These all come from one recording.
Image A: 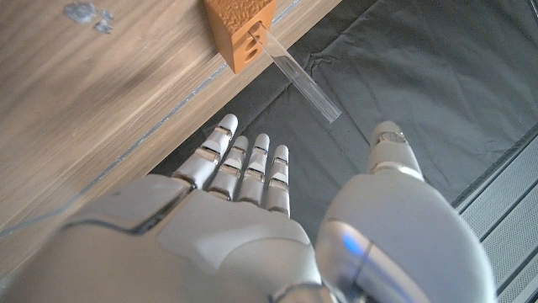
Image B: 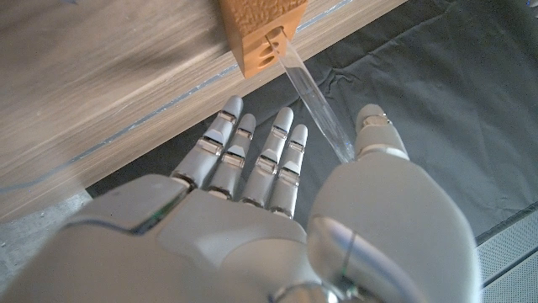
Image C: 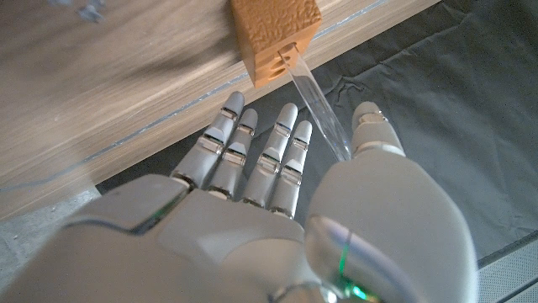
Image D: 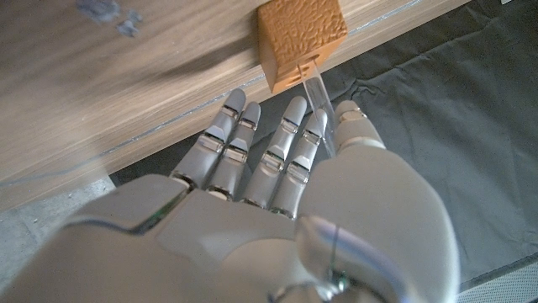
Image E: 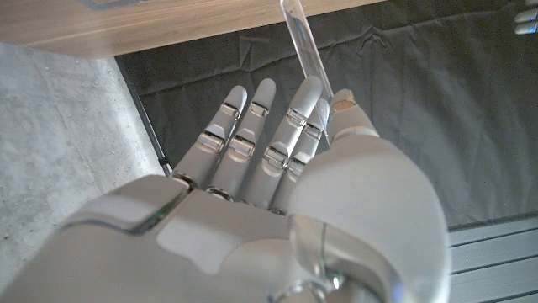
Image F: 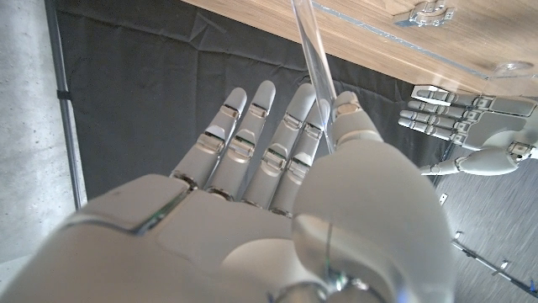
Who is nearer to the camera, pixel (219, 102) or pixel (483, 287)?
pixel (219, 102)
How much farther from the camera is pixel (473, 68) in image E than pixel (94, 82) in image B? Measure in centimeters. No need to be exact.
46 cm
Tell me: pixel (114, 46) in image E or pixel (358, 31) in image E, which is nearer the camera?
pixel (114, 46) in image E
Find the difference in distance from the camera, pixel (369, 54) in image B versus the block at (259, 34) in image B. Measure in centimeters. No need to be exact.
43 cm
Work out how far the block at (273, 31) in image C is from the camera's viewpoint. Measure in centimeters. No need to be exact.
13 cm
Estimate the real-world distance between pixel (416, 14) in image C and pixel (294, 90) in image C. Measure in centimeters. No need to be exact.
41 cm
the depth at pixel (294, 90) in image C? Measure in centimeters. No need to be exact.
55 cm
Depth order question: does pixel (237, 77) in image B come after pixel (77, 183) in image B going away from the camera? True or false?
false
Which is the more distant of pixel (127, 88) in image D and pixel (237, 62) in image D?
pixel (237, 62) in image D
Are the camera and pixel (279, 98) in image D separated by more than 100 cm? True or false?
false
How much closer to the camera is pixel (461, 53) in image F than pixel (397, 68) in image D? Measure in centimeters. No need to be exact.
12 cm
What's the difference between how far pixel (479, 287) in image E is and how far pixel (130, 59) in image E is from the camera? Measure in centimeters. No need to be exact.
75 cm
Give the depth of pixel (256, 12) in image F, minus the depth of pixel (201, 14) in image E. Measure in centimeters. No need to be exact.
8 cm
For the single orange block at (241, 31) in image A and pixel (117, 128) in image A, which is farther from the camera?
pixel (117, 128) in image A
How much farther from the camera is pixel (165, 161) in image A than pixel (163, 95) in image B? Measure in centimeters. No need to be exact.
33 cm
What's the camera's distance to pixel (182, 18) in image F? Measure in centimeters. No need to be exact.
57 cm
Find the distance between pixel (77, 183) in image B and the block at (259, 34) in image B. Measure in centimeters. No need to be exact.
53 cm
